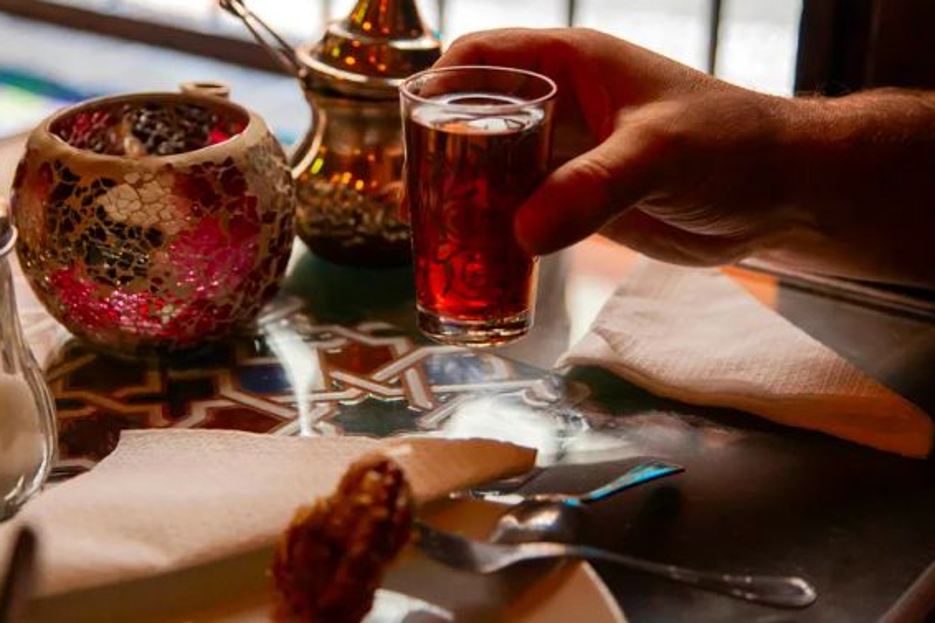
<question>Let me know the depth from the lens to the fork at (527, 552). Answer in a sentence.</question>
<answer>The photo places the fork at (527, 552) at a depth of 63.9cm.</answer>
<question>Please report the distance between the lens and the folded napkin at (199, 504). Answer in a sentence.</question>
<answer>From the viewpoint of this photo, the folded napkin at (199, 504) is 64.9cm away.</answer>
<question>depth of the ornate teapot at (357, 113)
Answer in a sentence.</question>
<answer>From the viewpoint of this photo, the ornate teapot at (357, 113) is 86.1cm away.</answer>
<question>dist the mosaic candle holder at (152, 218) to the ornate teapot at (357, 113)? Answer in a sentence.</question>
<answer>Between the mosaic candle holder at (152, 218) and the ornate teapot at (357, 113), the distance is 14.0cm.</answer>
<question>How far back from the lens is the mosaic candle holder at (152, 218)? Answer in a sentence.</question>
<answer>The depth of the mosaic candle holder at (152, 218) is 75.0cm.</answer>
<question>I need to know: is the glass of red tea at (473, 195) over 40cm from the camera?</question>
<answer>Yes</answer>
